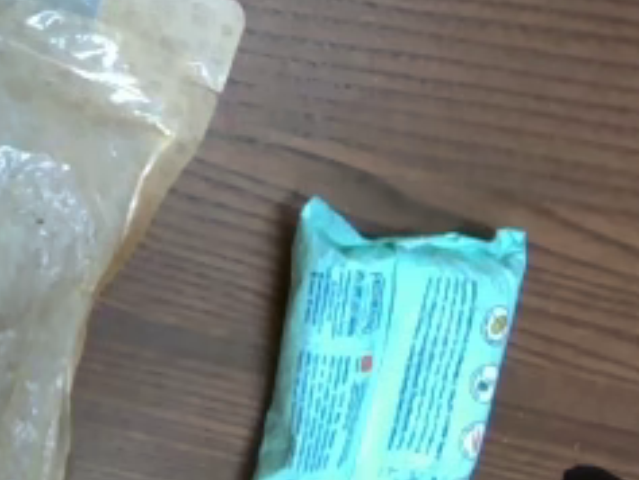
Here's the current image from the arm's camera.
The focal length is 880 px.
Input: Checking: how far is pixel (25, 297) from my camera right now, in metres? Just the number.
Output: 0.243
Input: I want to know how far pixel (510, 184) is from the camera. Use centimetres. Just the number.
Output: 32.9
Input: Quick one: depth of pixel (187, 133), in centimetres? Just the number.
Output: 26.5
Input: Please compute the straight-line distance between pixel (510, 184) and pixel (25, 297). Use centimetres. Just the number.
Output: 17.6
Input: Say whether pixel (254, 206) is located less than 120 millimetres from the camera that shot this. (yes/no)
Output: no
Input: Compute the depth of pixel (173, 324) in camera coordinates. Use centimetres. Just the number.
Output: 29.4
